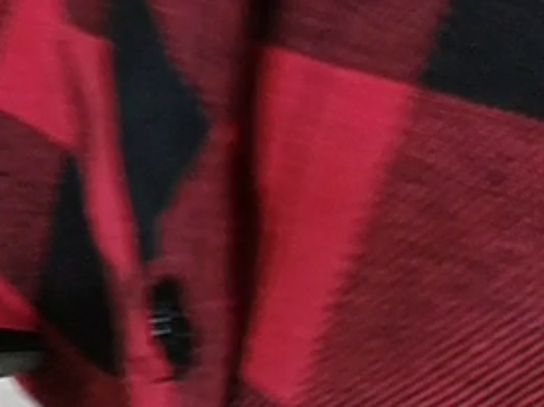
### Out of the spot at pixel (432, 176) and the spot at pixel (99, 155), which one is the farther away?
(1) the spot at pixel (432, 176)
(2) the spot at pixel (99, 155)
2

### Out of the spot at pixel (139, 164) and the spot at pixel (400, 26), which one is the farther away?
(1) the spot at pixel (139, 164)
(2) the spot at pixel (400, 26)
1

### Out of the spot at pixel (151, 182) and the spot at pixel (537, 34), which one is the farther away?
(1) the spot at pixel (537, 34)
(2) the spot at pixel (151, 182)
2

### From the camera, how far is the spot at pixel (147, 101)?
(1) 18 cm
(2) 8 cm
2

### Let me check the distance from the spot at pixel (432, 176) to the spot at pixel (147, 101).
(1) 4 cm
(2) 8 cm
1

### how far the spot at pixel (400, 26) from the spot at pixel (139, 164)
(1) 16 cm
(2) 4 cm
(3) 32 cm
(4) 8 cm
2

